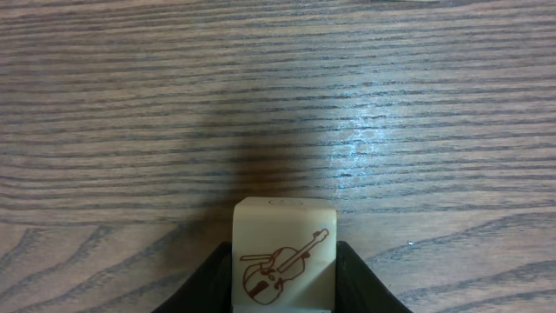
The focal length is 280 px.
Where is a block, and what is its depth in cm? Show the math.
Pixel: (284, 226)
Edges: (232, 252), (334, 254)
Size in pixels = √((334 - 232)² + (254 - 252)²) = 102 px
True size ≈ 3.0 cm
Distance from the camera = focal length × true size / size in pixels = 280 × 3.0 / 102 = 8.2 cm
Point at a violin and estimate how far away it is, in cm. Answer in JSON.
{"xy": [281, 268], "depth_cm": 8.2}
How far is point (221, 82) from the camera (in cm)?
11.3
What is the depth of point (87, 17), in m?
0.118
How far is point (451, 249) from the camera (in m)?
0.107
